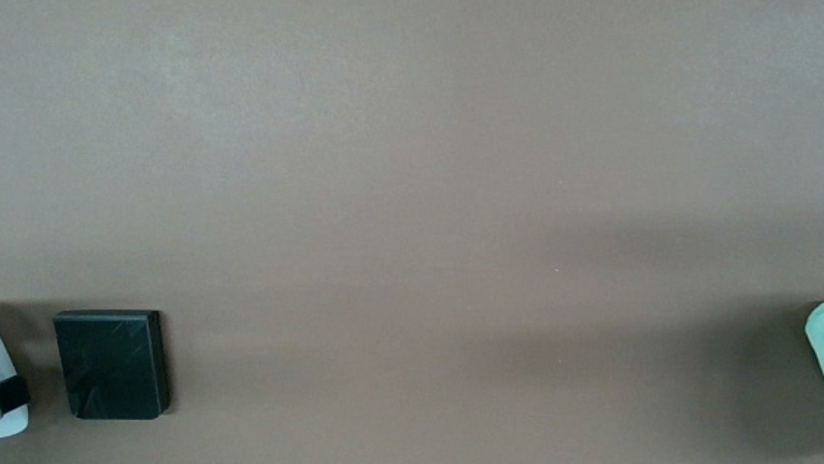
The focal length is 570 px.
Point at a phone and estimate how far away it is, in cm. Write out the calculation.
Pixel: (111, 363)
Opposite edges: (62, 365), (167, 365)
Size in pixels = 167 − 62 = 105 px
Real size ≈ 7.7 cm
Depth = focal length × real size / size in pixels = 570 × 7.7 / 105 = 41.8 cm
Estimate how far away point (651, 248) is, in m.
0.41
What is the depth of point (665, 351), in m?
0.43
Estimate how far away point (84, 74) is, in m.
0.39
